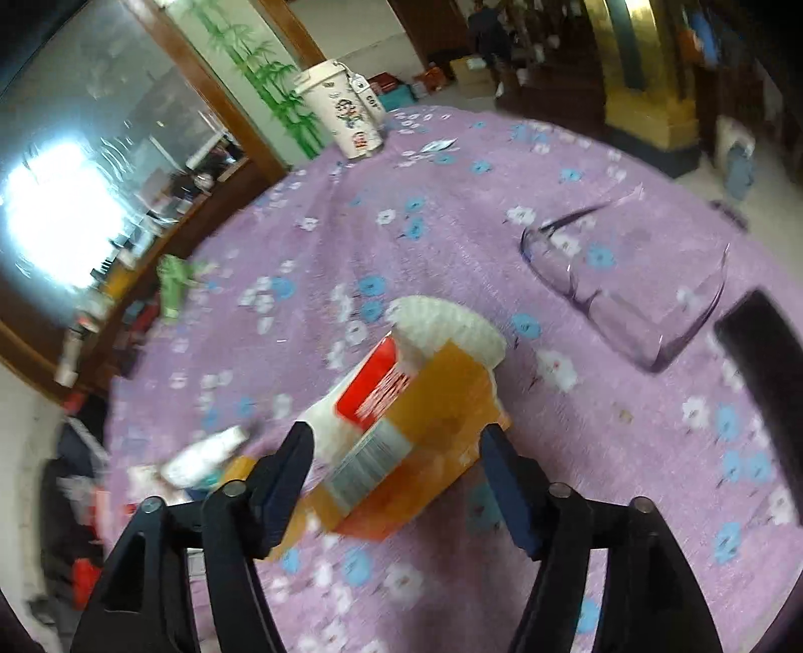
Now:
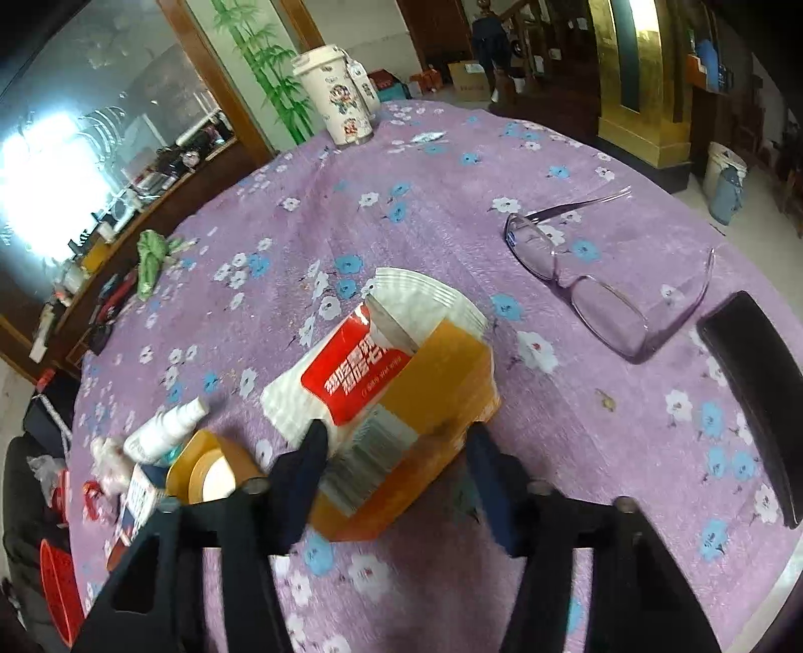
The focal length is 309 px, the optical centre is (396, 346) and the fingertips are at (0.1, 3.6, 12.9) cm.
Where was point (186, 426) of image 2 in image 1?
[226, 451]
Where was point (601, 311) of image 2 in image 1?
[618, 321]
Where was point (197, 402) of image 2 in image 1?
[237, 428]
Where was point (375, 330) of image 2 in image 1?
[402, 359]
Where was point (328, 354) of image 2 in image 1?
[360, 383]
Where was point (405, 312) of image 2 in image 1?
[429, 339]
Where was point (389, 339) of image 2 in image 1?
[414, 368]
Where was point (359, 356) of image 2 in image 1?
[388, 385]
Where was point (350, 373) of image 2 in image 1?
[380, 401]
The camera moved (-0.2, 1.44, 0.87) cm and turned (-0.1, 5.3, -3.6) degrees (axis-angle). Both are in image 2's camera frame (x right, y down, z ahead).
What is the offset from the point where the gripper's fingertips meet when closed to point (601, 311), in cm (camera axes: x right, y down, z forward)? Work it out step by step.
In image 1: (618, 321)
Lens distortion: too large to triangulate
Estimated depth: about 15.0 cm
Right of the camera: about 12.0 cm
Down from the camera: about -2.1 cm
Offset = (right, down, depth) - fingertips = (12.0, -2.1, 15.0) - (0.1, 3.6, 12.9) = (11.9, -5.7, 2.1) cm
Would the fingertips close on that exact spot? no
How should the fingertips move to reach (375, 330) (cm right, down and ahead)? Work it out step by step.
In image 1: (402, 359)
Lens distortion: small
Without the rotation = (402, 359) rotated by (0.1, -5.3, 3.6) degrees = (373, 358)
Parallax in y = 358 - 330 = 28 px
Pixels from centre = 358 - 346 = 12 px
Depth = (focal length * move down - pixels from centre * move ahead) / parallax = (309 * 1.44 - 12 * 0.87) / 28 = (444.96 - 10.44) / 28 = 434.52 / 28 = 15.5 cm
Right of the camera = (x - centre x) * depth / focal length = (375 - 396) * 15.5 / 309 = -1.1 cm
Down from the camera = (y - centre y) * depth / focal length = (330 - 346) * 15.5 / 309 = -0.8 cm
Offset = (right, down, depth) - fingertips = (-1.1, -0.8, 15.5) - (0.1, 3.6, 12.9) = (-1.2, -4.4, 2.6) cm
Would the fingertips close on that exact spot? no
